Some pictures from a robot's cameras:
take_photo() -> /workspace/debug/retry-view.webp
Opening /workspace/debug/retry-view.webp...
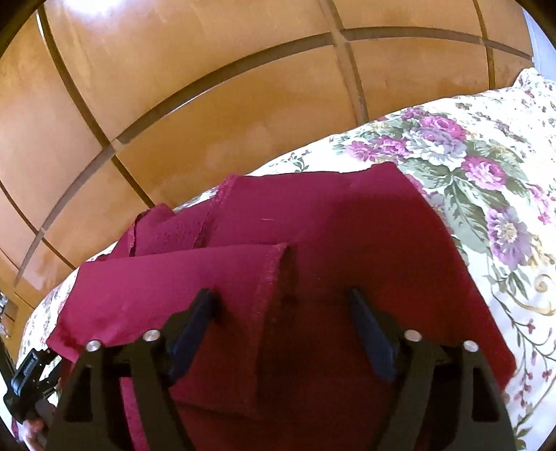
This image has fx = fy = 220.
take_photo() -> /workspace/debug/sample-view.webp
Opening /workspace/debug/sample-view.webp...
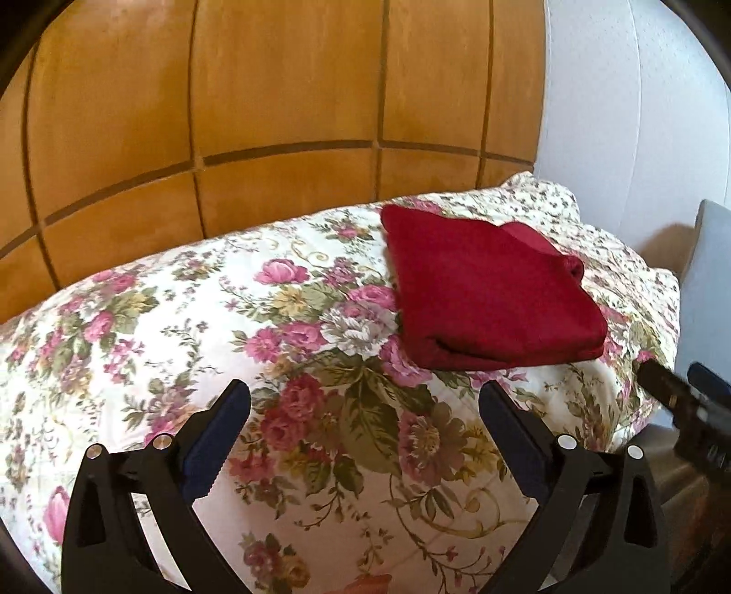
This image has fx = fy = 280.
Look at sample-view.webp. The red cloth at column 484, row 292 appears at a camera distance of two hundred fifteen millimetres.
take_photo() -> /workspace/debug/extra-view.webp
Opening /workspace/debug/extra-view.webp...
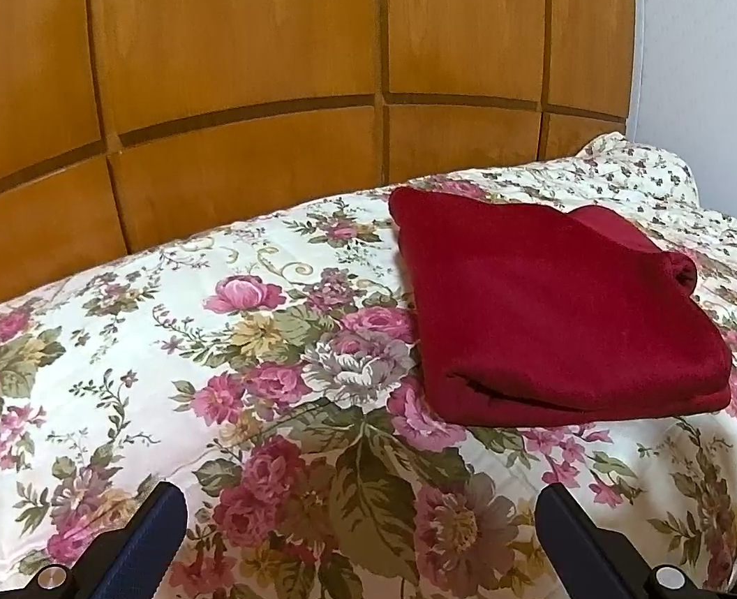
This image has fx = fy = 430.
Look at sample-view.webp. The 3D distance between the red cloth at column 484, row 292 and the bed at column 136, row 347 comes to three hundred forty-four millimetres.
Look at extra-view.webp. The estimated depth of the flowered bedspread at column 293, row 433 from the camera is two hundred nineteen millimetres.
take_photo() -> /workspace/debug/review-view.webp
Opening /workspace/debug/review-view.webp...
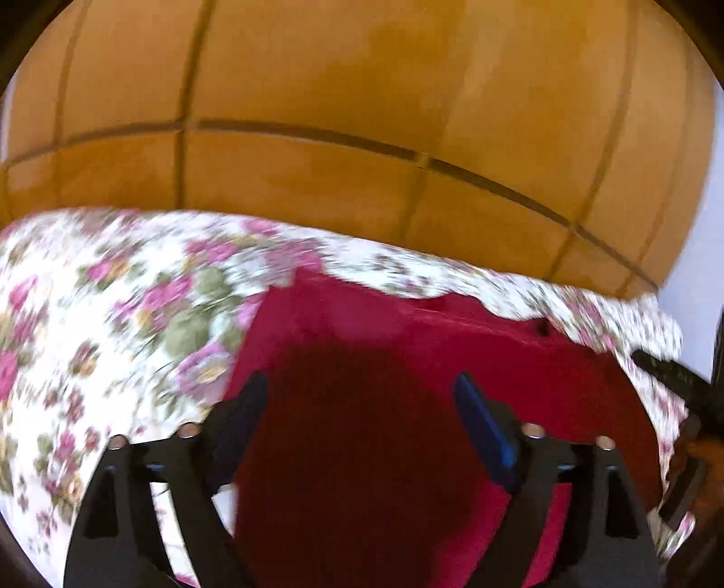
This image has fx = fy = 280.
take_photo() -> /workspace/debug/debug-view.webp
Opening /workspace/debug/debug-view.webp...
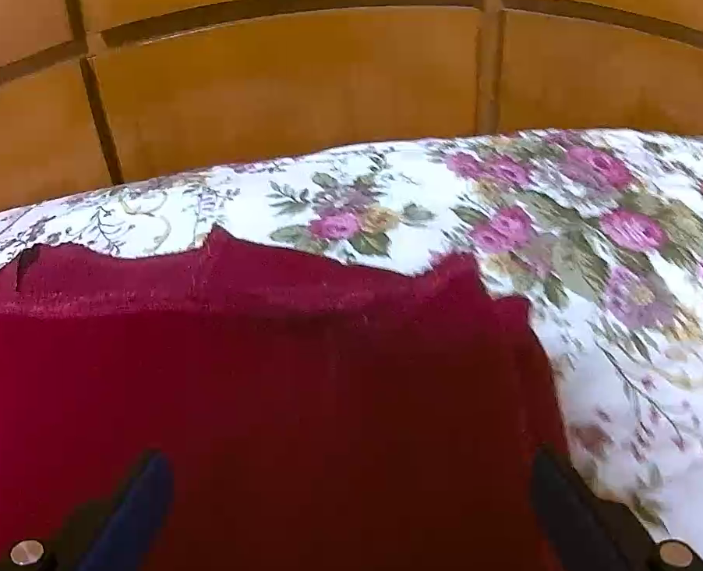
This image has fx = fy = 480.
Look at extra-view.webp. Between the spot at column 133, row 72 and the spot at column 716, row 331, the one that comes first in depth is the spot at column 716, row 331.
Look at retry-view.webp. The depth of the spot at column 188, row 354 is seventy-six millimetres.
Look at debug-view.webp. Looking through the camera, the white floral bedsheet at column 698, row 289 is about two hundred fifty-eight millimetres away.
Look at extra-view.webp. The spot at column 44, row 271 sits four hundred fifty-five millimetres from the camera.
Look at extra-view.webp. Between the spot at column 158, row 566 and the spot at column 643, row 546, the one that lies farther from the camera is the spot at column 643, row 546.
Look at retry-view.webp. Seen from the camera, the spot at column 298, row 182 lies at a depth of one hundred seventy-four millimetres.
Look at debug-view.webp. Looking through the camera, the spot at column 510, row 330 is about one hundred eighty-eight millimetres away.
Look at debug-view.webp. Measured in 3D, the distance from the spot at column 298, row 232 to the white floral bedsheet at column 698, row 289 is two hundred sixty-nine millimetres.
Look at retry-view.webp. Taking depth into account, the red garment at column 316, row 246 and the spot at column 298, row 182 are sixty-three millimetres apart.
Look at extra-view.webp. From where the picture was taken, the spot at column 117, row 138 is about four hundred forty-seven millimetres away.
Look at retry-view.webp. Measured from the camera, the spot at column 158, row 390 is forty-five millimetres away.
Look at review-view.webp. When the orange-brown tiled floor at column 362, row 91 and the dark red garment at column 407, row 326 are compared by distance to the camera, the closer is the dark red garment.
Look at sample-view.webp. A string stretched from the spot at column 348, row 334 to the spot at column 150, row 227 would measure four hundred sixty millimetres.
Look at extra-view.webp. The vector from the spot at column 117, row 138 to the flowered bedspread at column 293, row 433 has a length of four hundred fifty-two millimetres.
